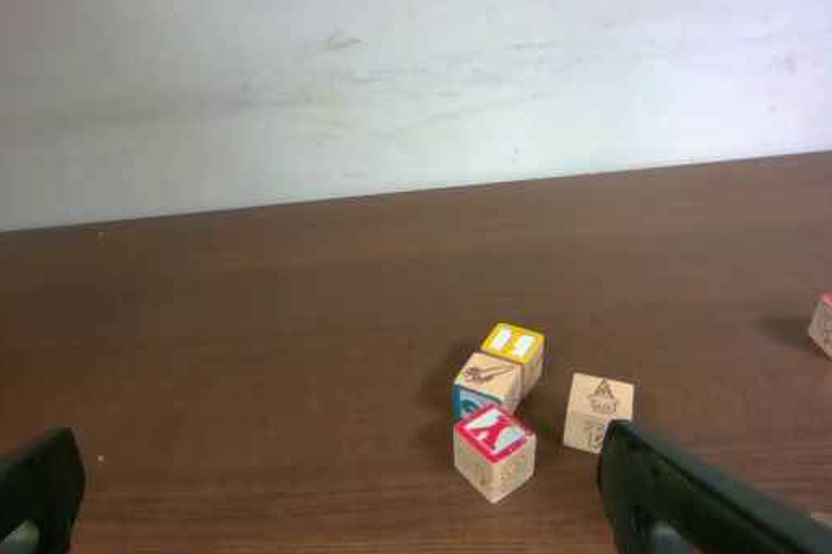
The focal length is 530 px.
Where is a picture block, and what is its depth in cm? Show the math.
Position in the image: (496, 442)
Edge pixels: (463, 419), (526, 482)
Size in the image = sqrt((526 - 463)^2 + (482 - 419)^2) = 89 px
True size: about 4.5 cm
Depth = focal length * true size / size in the image = 530 * 4.5 / 89 = 26.8 cm
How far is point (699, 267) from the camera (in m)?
0.417
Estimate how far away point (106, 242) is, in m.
0.607
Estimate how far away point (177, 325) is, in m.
0.441
